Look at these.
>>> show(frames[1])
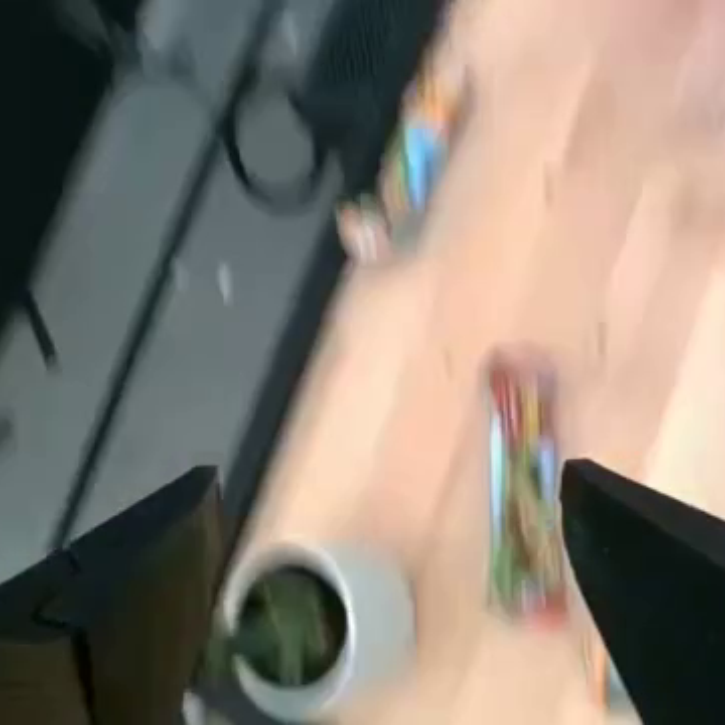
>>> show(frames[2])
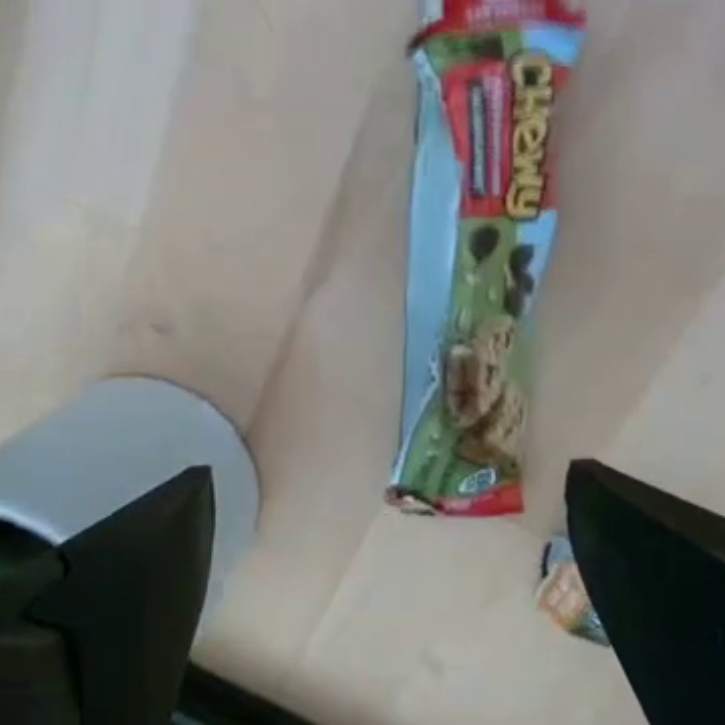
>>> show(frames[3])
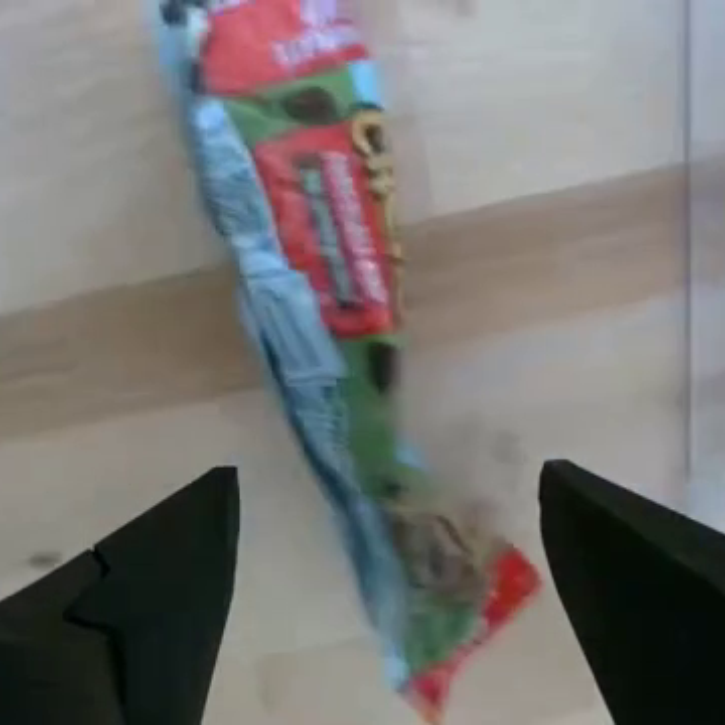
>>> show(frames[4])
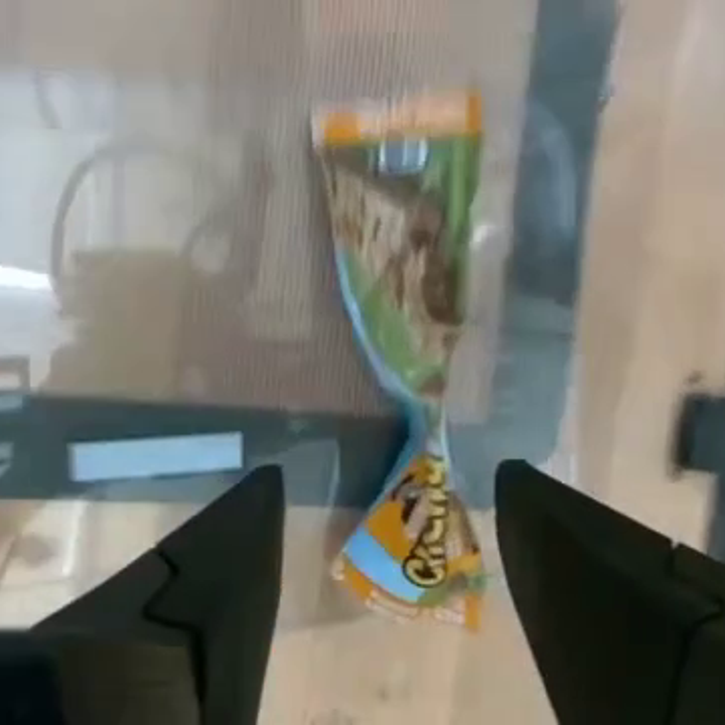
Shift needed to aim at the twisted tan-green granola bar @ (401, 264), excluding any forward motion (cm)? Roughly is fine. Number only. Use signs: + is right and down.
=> 1, -2
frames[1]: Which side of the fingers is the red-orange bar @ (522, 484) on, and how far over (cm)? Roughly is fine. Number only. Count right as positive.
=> 9
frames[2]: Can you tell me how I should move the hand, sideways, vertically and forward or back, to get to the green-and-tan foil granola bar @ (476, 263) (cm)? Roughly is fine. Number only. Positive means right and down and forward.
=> 2, -3, 4
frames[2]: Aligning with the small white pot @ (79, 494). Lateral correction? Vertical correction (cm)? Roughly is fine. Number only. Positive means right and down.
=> -6, 2
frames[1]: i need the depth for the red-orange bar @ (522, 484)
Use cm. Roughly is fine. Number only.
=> 32
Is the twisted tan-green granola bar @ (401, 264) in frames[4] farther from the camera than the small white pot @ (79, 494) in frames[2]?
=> yes
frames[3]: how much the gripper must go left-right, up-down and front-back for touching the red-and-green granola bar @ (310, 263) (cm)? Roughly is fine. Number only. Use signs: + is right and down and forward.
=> -1, -4, 1
